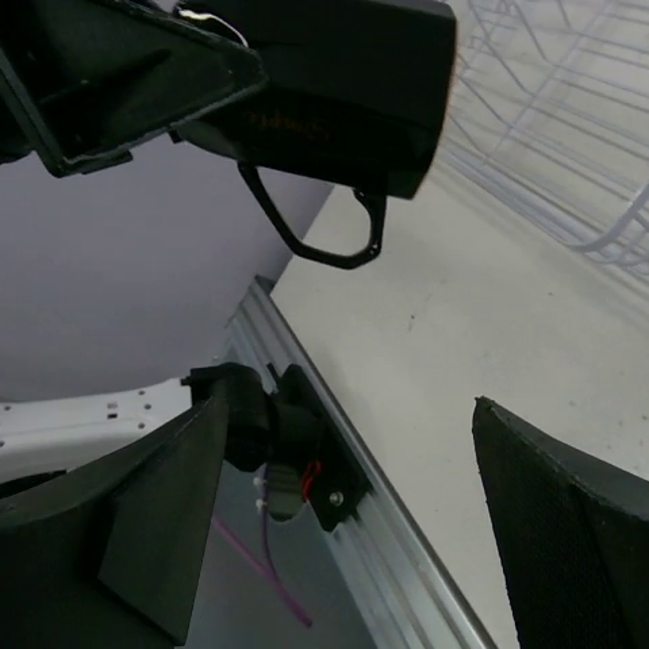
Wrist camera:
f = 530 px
Q1. Ignoring left-right and up-down, how far ahead of the fingers along the gripper's pointing direction is the dish rack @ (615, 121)? Reply in plain English.
A1. The approach depth from the fingertips to the dish rack is about 30.9 cm.

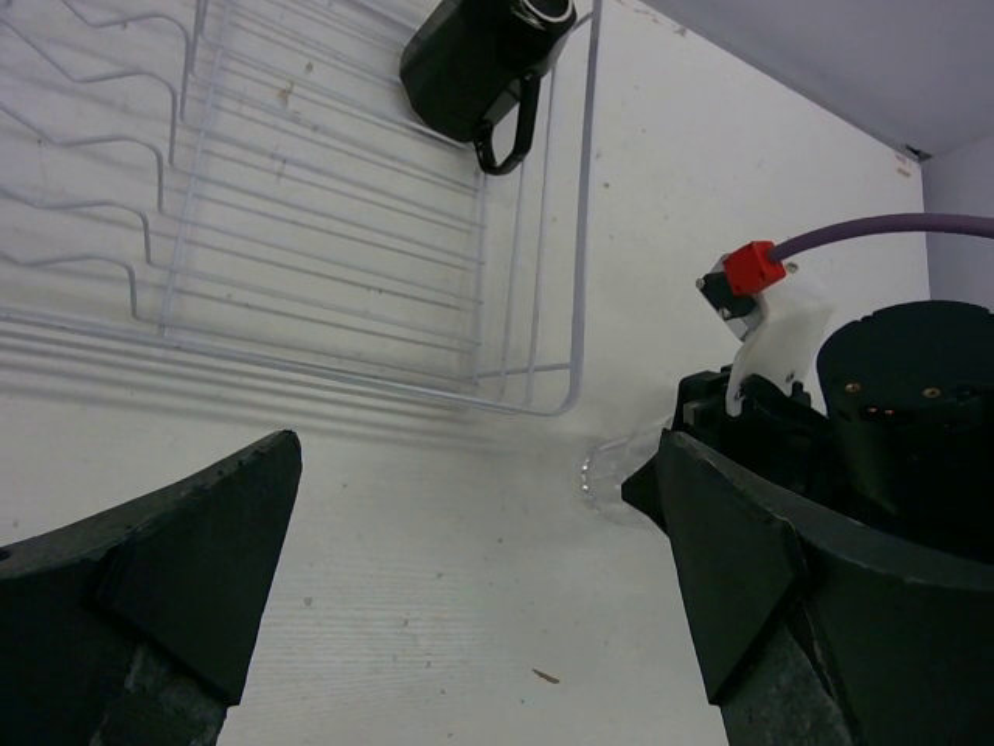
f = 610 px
Q2. Ignoring left-right and up-down, how far ahead of the fingers along the gripper's pointing direction is the dish rack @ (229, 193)? Reply in plain English.
A2. The approach depth from the fingertips to the dish rack is about 25.5 cm.

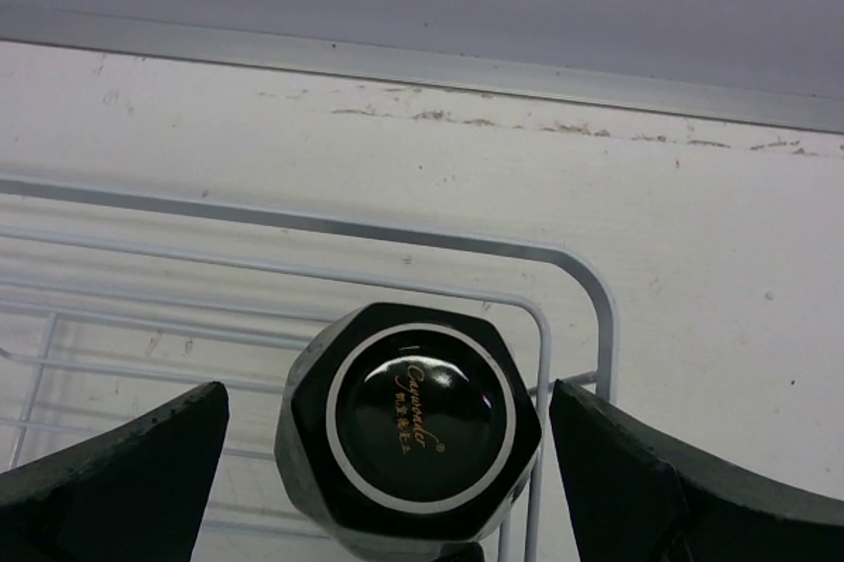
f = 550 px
Q3. Ignoring left-right and up-down, how far ahead of the fingers along the gripper's pointing direction is the dish rack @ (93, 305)? Reply in plain English.
A3. The approach depth from the fingertips to the dish rack is about 10.4 cm.

